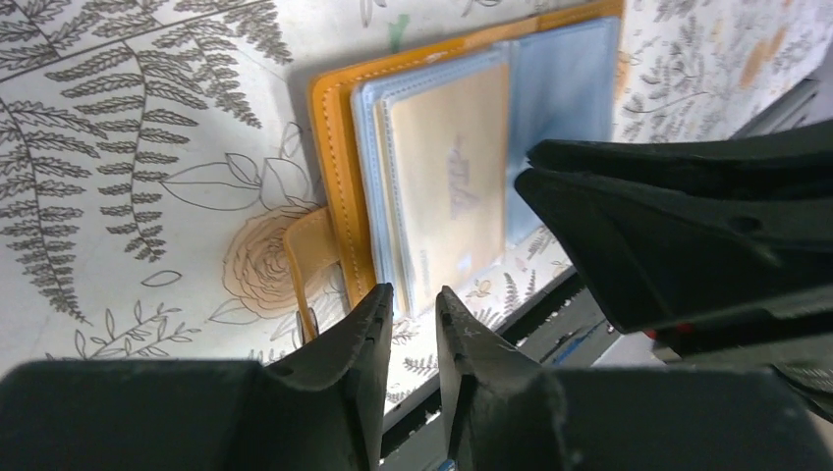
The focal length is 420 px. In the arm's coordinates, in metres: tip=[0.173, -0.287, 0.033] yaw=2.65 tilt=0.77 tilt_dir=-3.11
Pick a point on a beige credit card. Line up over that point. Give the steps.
Beige credit card: at (446, 122)
Spot straight below the gripper: (392, 278)
Gap right in the image ≈ 0.024 m
Gap up in the image ≈ 0.054 m
Image right, in the arm's axes = (cos(yaw), sin(yaw)) = (cos(2.65), sin(2.65)) = (-0.882, 0.472)
Image up, in the arm's axes = (-sin(yaw), cos(yaw)) = (-0.472, -0.882)
Move = gap right × image right + gap up × image up = 0.024 × (-0.882, 0.472) + 0.054 × (-0.472, -0.882) = (-0.047, -0.036) m
Goal = tip + move = (0.173, -0.287) + (-0.047, -0.036) = (0.126, -0.323) m
Distance to move = √((-0.047)² + (-0.036)²) = 0.059 m
Lined up to begin with (within 0.02 m)? 0.059 ≥ 0.02, so no
